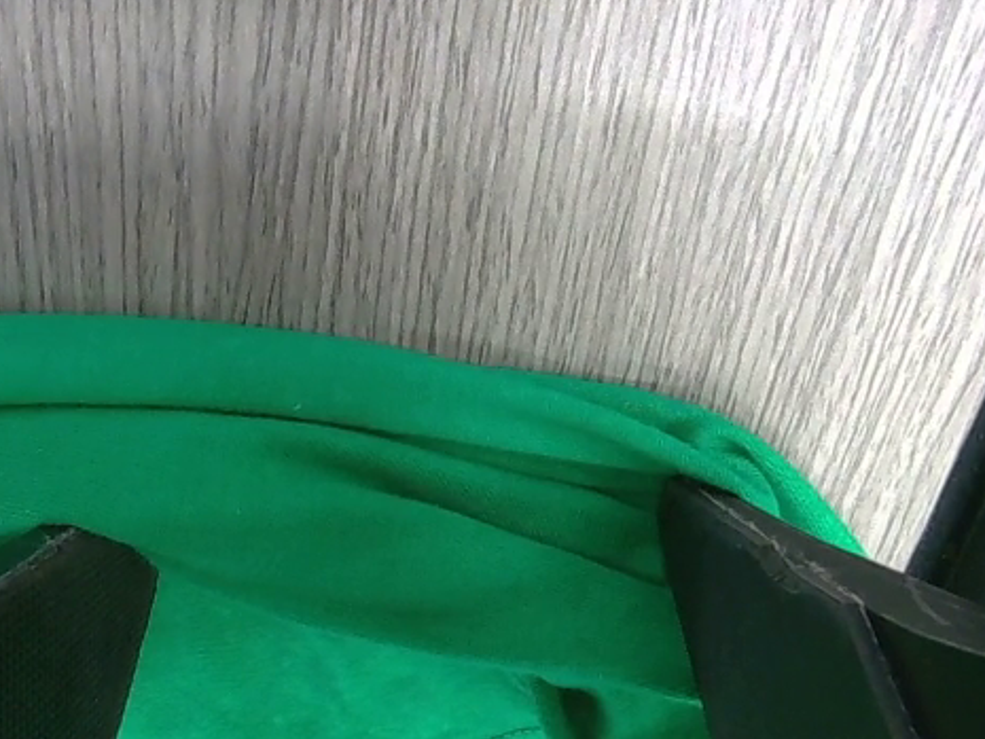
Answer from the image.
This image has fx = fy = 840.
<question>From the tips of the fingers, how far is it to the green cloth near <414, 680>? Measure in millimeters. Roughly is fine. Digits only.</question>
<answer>39</answer>
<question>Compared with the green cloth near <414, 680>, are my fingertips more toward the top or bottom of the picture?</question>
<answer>top</answer>
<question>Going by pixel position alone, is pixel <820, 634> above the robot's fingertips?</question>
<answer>no</answer>
